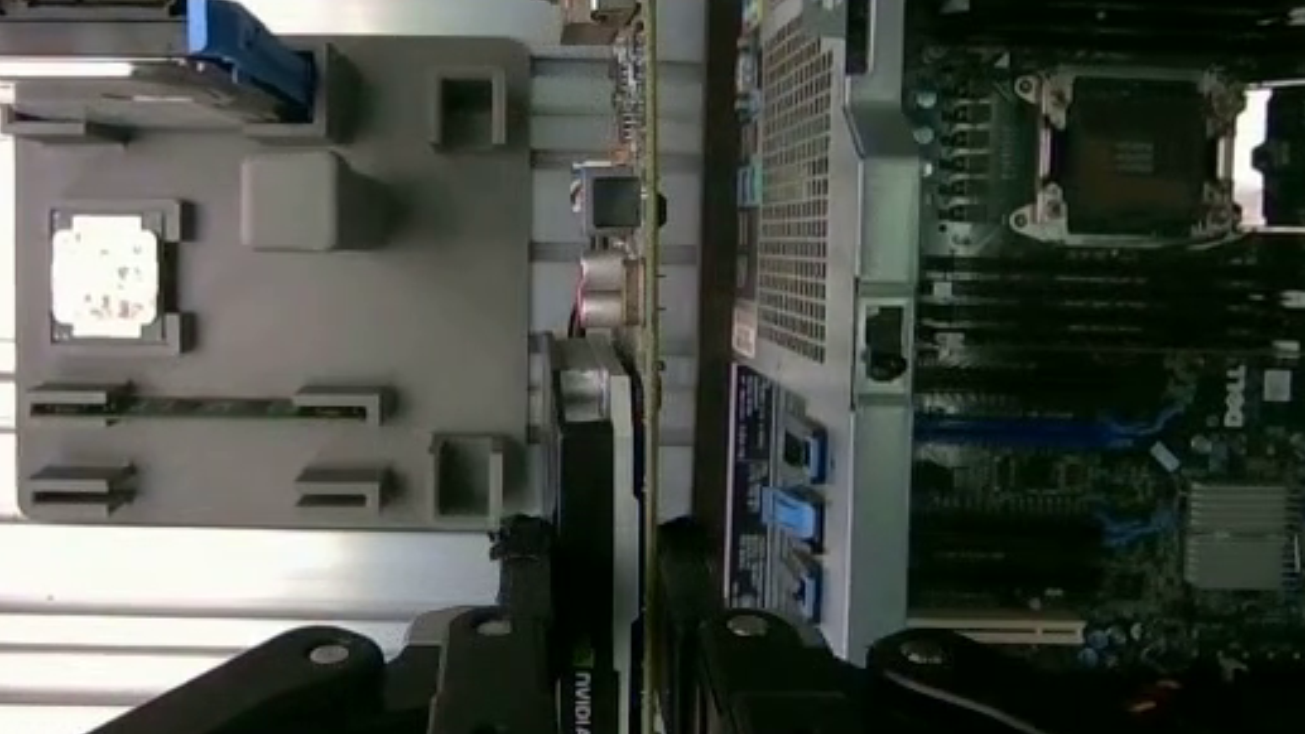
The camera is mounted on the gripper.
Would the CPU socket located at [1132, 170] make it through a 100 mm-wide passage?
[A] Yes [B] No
A
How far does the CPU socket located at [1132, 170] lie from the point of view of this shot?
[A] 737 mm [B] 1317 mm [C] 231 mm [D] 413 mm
D
